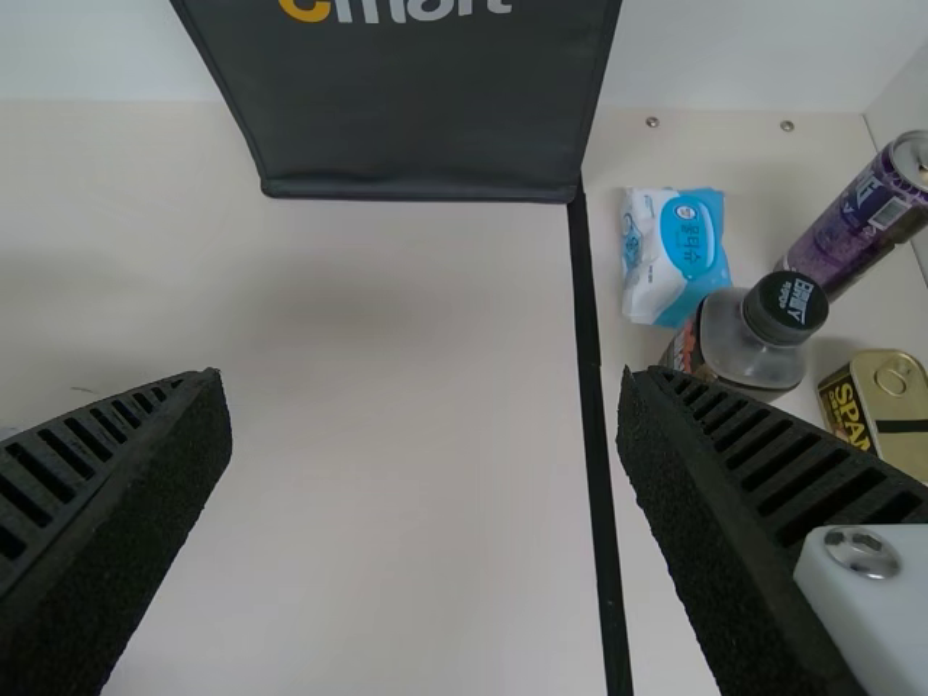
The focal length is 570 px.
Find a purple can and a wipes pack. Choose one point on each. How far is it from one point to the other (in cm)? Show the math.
Purple can: pixel (877, 213), depth ≈ 39.8 cm
Wipes pack: pixel (674, 261), depth ≈ 45.6 cm
Offset in the image plane ≈ 12.6 cm
Depth offset = 45.6 - 39.8 = 5.8 cm
Straight-line distance = √(offset in the image plane² + depth offset²) = √(12.6² + 5.8²) = 13.9 cm
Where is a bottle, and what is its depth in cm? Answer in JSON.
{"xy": [743, 340], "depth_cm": 33.5}
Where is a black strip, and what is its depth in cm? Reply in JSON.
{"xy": [616, 660], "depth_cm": 38.3}
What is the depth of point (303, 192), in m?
0.54
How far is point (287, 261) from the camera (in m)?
0.51
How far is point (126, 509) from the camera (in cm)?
7.7
